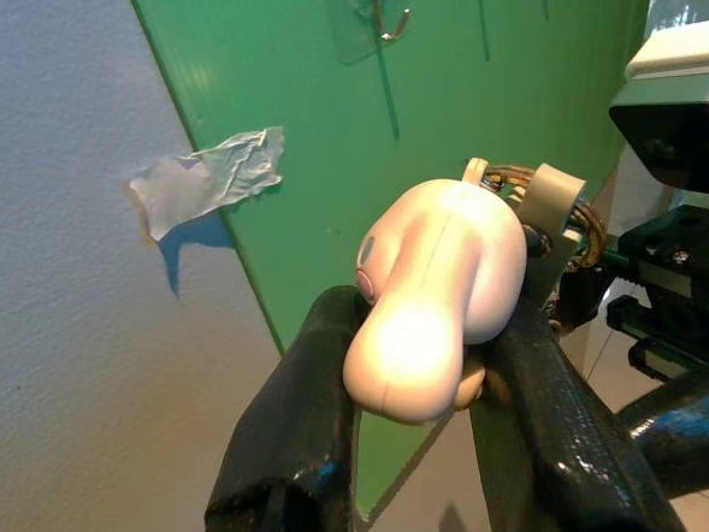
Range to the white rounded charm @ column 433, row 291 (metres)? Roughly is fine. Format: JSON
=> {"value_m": 0.07}
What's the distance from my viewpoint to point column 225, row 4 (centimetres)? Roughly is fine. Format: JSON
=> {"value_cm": 18}
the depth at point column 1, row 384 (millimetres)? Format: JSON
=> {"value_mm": 171}
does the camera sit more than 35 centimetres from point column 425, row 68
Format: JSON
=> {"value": false}
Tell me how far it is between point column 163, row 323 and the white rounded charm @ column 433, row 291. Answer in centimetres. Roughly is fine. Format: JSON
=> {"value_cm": 17}
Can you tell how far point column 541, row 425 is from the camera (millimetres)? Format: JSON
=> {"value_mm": 62}
